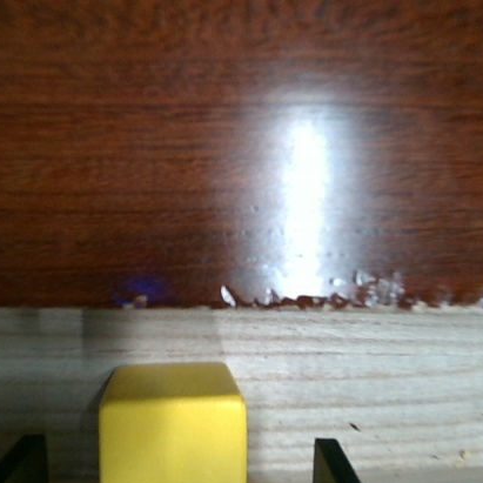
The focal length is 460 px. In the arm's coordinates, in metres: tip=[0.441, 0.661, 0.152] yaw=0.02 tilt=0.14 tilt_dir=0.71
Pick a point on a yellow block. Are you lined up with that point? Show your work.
Yellow block: at (170, 417)
Spot straight below the gripper: (184, 449)
Offset right in the picture: about -0.005 m
Offset up in the picture: about 0.014 m
Picture right, in the arm's axes = (cos(yaw), sin(yaw)) = (cos(0.02), sin(0.02)) = (1.000, 0.020)
Picture up, in the arm's axes = (-sin(yaw), cos(yaw)) = (-0.020, 1.000)
Move = offset right * picture right + offset up * picture up = -0.005 * (1.000, 0.020) + 0.014 * (-0.020, 1.000) = (-0.005, 0.014) m
Target = tip + move = (0.441, 0.661) + (-0.005, 0.014) = (0.436, 0.675) m
Length of the move = sqrt((-0.005)^2 + 0.014^2) = 0.015 m
Lined up (within 0.02 m)? 0.015 < 0.02, so yes
